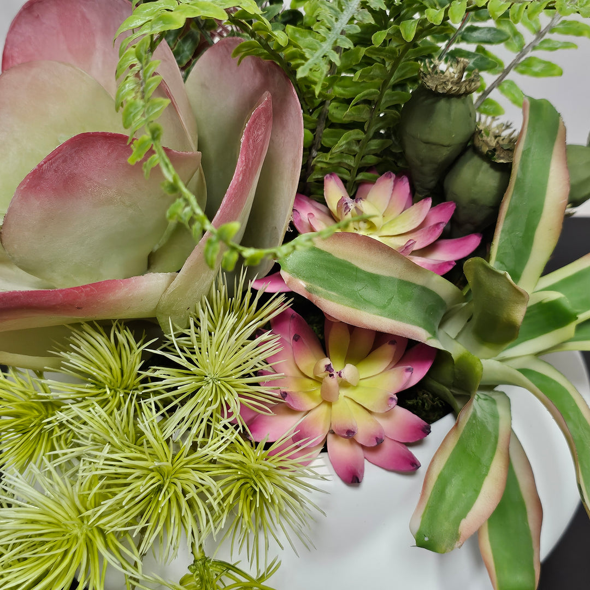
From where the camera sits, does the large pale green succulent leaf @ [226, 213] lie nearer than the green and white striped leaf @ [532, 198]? Yes.
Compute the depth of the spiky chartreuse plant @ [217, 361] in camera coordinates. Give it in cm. Approximately 42.0 cm.
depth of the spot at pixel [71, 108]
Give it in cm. Approximately 41.7 cm.
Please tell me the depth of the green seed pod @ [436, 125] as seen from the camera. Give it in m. Approximately 0.448 m.
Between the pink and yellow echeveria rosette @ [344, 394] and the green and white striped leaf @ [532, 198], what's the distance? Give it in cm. Approximately 14.9 cm.
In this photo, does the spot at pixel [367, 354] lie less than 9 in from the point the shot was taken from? No.
